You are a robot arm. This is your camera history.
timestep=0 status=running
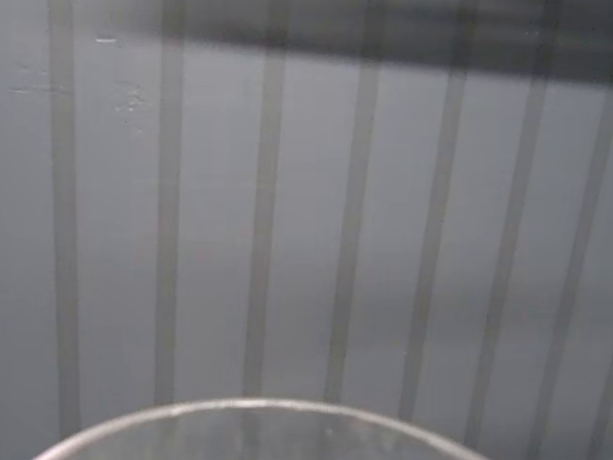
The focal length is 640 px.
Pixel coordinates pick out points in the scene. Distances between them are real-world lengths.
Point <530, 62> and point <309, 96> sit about 14.2cm from each other.
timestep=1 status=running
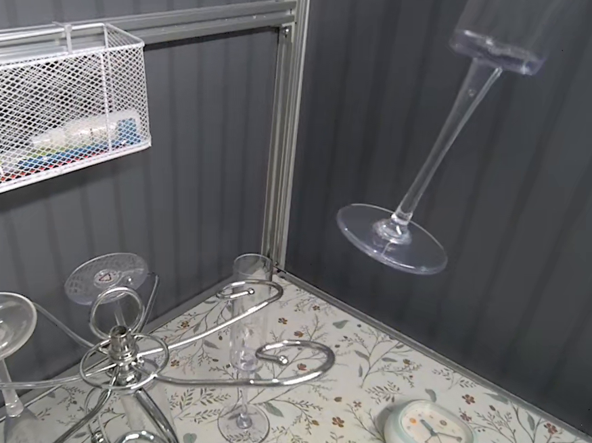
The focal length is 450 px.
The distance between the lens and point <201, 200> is 81.6cm.
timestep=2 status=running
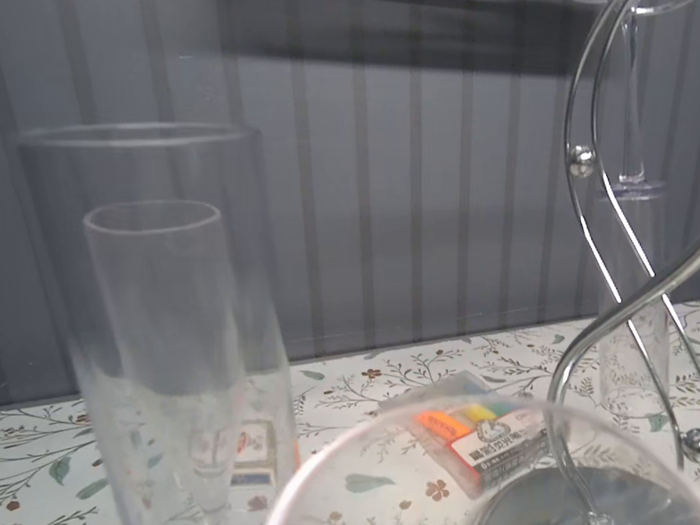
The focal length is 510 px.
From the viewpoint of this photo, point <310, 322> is 59.0cm away.
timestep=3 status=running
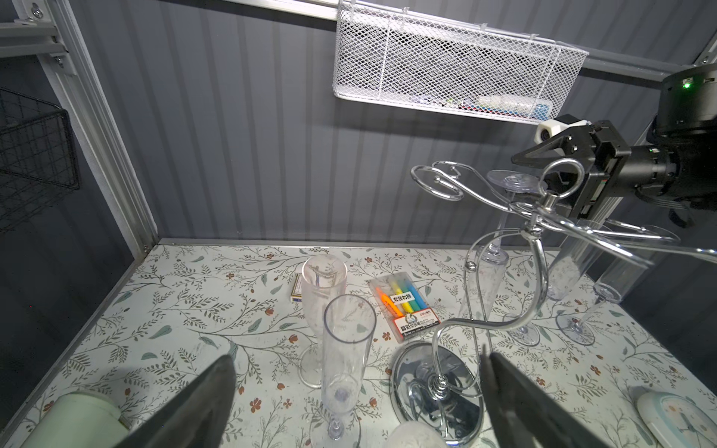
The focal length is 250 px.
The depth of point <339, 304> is 22.8cm.
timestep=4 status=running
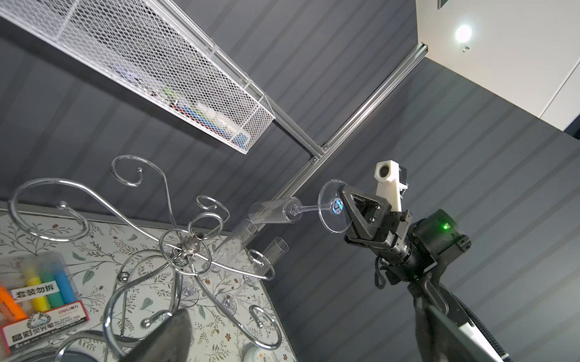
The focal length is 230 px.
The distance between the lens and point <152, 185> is 63.3cm.
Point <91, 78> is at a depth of 43.3cm.
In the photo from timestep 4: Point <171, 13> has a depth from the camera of 40.8cm.
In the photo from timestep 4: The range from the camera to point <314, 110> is 74.1cm.
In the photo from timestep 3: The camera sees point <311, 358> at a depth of 42.5cm.
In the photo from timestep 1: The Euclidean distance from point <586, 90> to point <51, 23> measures 63.1cm.
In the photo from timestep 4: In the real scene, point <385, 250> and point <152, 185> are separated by 59.2cm, point to point.
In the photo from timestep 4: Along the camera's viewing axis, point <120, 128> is 50.5cm out.
